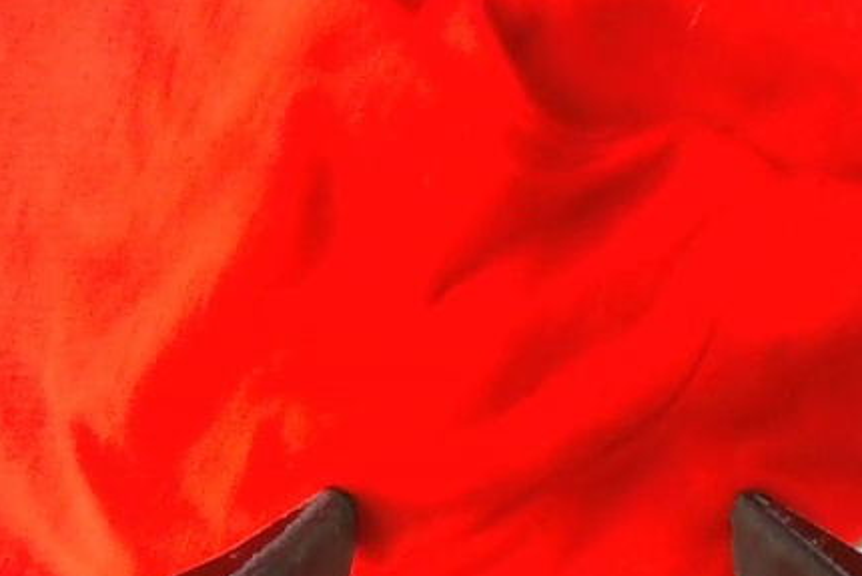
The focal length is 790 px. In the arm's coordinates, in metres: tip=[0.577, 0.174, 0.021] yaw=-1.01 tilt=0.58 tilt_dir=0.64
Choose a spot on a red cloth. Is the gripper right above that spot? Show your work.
Red cloth: pixel (548, 235)
Spot straight below the gripper: (540, 507)
Error right in the image ≈ 0.002 m
Error up in the image ≈ 0.051 m
Image right, in the arm's axes = (cos(yaw), sin(yaw)) = (cos(-1.01), sin(-1.01)) = (0.532, -0.847)
Image up, in the arm's axes = (-sin(yaw), cos(yaw)) = (0.847, 0.532)
Move = error right * image right + error up * image up = 0.002 * (0.532, -0.847) + 0.051 * (0.847, 0.532) = (0.044, 0.025) m
New position = tip + move = (0.577, 0.174) + (0.044, 0.025) = (0.621, 0.199) m
Distance to move = sqrt(0.044^2 + 0.025^2) = 0.051 m
Lined up (within 0.02 m)? 0.051 >= 0.02, so no
